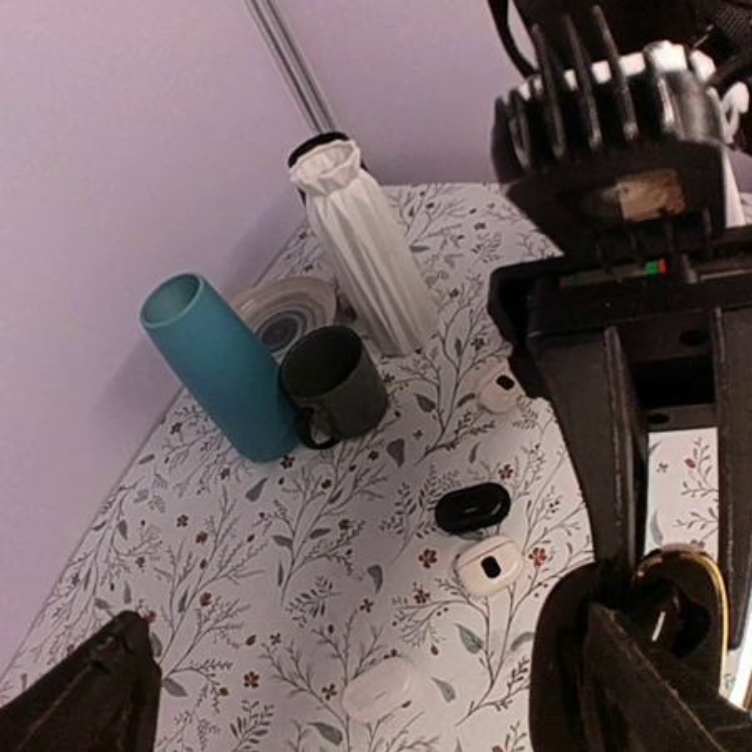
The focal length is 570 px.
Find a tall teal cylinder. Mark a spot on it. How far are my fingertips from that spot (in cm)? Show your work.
Where the fingertips would meet: at (369, 647), depth ≈ 9.4 cm
Tall teal cylinder: at (227, 368), depth ≈ 51.3 cm
Ahead = object depth − fingertip depth = 51.3 − 9.4 = 41.9 cm
Right of the fingertips ≈ -12.9 cm
Down from the fingertips ≈ -4.4 cm
Straight-line distance = √(ahead² + right² + down²) = √(41.9² + (-12.9)² + (-4.4)²) = 44.1 cm
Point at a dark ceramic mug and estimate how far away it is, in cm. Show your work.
Pixel: (315, 366)
Edges: (315, 330), (351, 439)
Size in the image = √((351 − 315)² + (439 − 330)²) = 115 px
Real size ≈ 11.8 cm
Depth = focal length × real size ÷ size in the image = 570 × 11.8 ÷ 115 = 58.5 cm
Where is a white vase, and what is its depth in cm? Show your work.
Pixel: (356, 227)
Edges: (331, 265), (401, 231)
Size in the image = √((401 − 331)² + (265 − 231)²) = 78 px
Real size ≈ 7.7 cm
Depth = focal length × real size ÷ size in the image = 570 × 7.7 ÷ 78 = 56.3 cm
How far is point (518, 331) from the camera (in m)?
0.166
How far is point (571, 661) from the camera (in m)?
0.098
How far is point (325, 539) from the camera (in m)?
0.523
